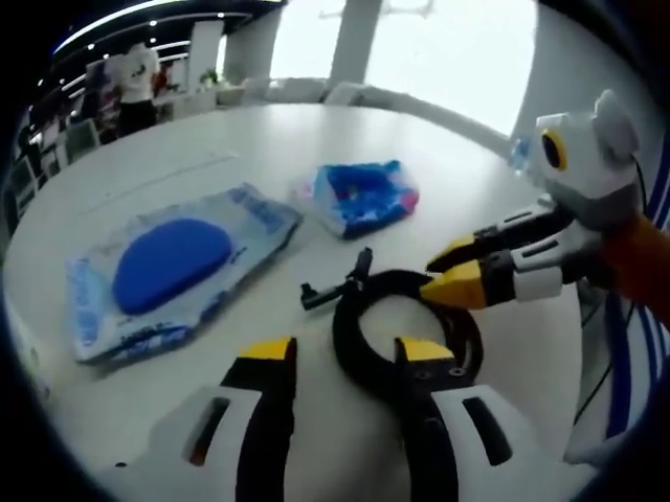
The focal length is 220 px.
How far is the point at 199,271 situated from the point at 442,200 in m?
0.322

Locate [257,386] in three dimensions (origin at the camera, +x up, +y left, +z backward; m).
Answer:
(-0.054, 0.033, -0.067)

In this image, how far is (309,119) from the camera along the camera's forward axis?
23.67 inches

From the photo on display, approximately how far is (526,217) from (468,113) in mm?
2156

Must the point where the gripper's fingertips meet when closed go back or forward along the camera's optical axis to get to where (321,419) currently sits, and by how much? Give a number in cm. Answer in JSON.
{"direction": "back", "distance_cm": 3.5}

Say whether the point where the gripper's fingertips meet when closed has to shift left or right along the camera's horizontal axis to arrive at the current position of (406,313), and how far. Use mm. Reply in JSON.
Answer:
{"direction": "right", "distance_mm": 48}

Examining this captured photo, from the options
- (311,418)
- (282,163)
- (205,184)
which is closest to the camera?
(311,418)

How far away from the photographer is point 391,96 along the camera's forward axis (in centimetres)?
202.6

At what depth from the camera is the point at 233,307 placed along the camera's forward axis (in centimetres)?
12.9

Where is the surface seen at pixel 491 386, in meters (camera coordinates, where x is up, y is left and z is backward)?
(-0.101, -0.105, -0.108)

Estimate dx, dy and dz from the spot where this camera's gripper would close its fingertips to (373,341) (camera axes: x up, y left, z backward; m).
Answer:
(-0.011, -0.021, -0.008)

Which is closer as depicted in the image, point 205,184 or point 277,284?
point 277,284

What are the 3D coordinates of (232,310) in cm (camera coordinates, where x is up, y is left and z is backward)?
(-4.2, 7.2, -12.7)

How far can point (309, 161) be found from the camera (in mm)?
328

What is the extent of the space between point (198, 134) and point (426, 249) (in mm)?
545

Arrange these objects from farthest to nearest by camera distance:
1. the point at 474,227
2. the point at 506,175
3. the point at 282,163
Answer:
the point at 506,175
the point at 282,163
the point at 474,227

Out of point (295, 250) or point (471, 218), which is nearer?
point (295, 250)

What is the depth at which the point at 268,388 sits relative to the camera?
6.7cm

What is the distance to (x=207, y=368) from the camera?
9.4cm

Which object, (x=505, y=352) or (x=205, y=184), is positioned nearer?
(x=505, y=352)

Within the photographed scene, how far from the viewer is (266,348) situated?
0.093 metres

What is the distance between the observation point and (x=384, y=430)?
88 millimetres

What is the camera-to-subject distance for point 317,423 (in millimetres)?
87

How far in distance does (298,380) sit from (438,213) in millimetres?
255

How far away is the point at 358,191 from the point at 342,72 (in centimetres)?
292.6

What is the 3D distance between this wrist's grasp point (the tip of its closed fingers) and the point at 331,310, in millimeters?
22

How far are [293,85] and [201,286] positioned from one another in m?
2.489
